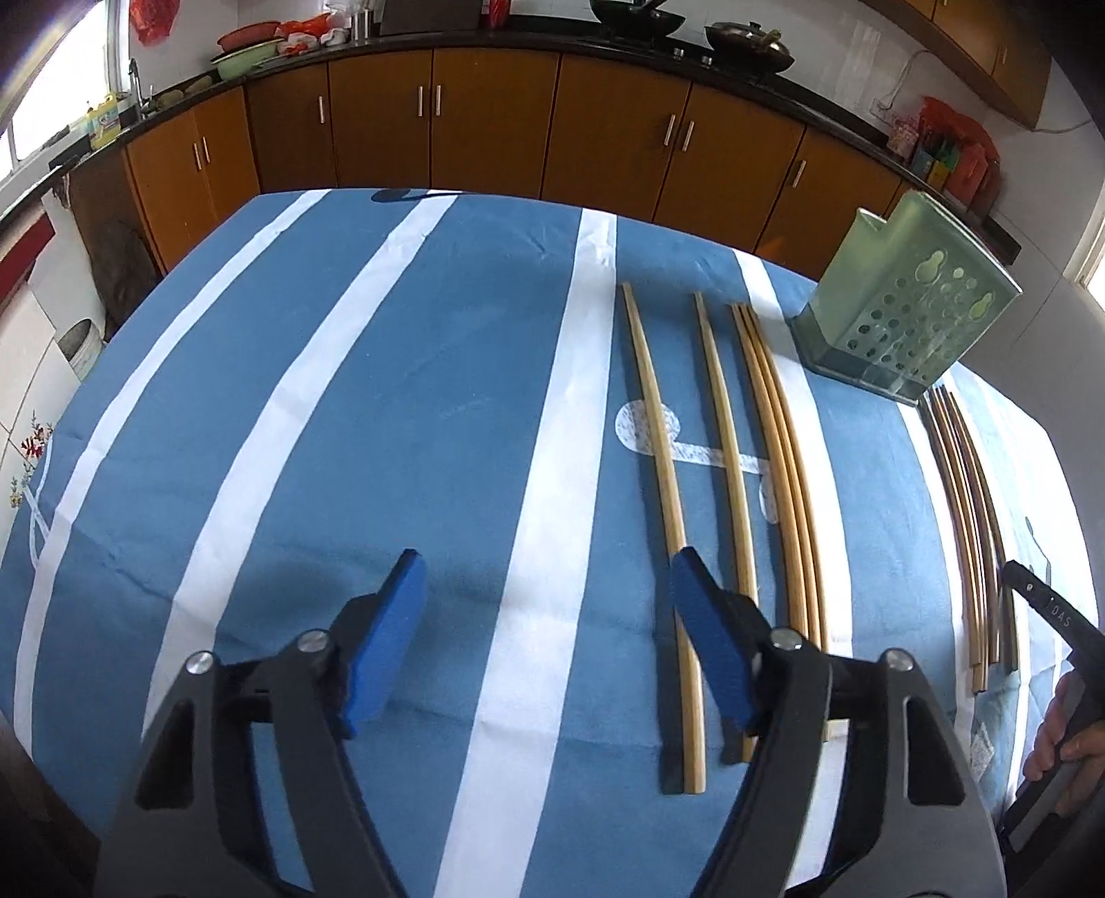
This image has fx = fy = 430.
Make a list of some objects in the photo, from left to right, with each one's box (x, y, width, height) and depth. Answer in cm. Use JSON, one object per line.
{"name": "light wooden chopstick", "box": [622, 283, 84, 511], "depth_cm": 12.6}
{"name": "light wooden chopstick", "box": [695, 292, 63, 471], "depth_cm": 15.9}

